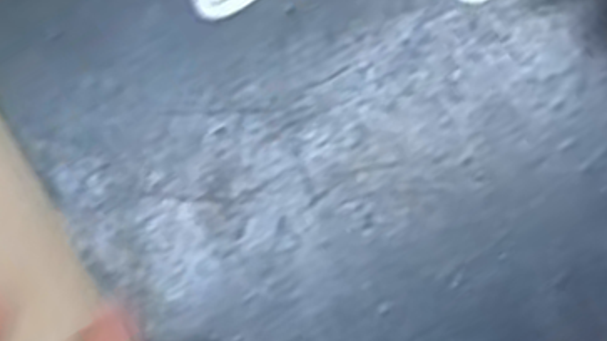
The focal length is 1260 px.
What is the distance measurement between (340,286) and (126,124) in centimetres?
6.9

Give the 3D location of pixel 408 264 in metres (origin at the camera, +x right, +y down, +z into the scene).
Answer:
(0.027, 0.024, 0.316)

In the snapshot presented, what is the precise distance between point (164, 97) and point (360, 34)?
0.05 meters

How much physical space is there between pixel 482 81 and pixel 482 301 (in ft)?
0.19

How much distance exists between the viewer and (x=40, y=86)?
32.8cm

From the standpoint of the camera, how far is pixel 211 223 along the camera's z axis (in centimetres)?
32.0

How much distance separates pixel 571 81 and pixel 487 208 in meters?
0.04

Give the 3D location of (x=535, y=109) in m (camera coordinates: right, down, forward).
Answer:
(0.060, -0.016, 0.320)

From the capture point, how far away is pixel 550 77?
0.32 m

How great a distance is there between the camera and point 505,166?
12.54 inches

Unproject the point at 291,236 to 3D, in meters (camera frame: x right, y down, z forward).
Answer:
(-0.003, 0.017, 0.319)

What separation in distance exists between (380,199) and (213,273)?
0.05 meters

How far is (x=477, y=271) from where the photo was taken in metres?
0.31

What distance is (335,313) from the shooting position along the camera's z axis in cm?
31.4

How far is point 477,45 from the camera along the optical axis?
1.065ft

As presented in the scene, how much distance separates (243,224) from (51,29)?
7.2cm

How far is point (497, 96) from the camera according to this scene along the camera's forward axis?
32.2cm

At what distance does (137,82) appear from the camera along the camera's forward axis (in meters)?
0.33
